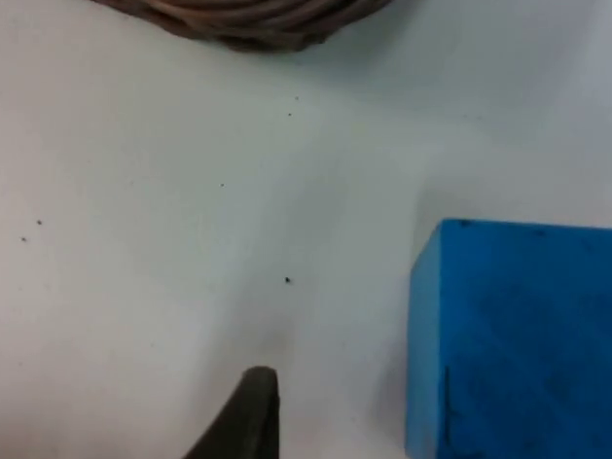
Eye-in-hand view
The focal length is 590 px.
- Could you work out the distance between the blue cube @ [509, 337] and pixel [302, 396]? Reply in plain English.
- Taking depth into account, the blue cube @ [509, 337] and pixel [302, 396] are 64 mm apart.
- Estimate, in the real 3D scene, the distance from pixel [40, 304] to pixel [355, 392]. Reply in plain English.
- The real-world distance between pixel [40, 304] and pixel [355, 392] is approximately 90 mm.
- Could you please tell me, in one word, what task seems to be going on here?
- Grasping
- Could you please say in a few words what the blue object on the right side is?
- A cube-shaped block
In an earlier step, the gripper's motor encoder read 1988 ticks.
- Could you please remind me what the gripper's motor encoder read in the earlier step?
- The gripper's motor encoder read 1988 ticks.
- How much distance separates the camera from the blue cube @ [509, 337]? Reply in plain English.
- The blue cube @ [509, 337] appears at a camera distance of 111 mm.
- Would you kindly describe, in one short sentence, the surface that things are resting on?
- They are resting on a plain, pale surface with a few dark specks.
